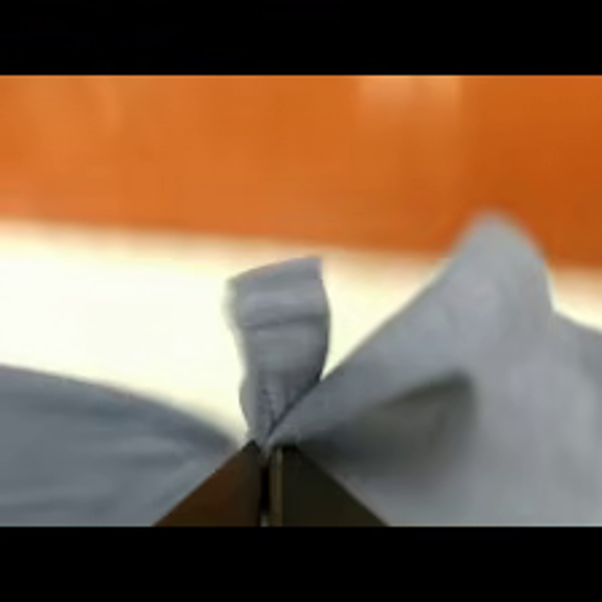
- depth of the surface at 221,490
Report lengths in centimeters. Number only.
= 15.0
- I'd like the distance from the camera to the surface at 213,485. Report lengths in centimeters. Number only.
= 15.3
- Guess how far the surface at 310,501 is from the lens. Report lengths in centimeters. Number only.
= 14.4
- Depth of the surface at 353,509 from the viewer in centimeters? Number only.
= 13.9
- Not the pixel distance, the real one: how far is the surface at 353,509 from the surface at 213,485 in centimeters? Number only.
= 3.6
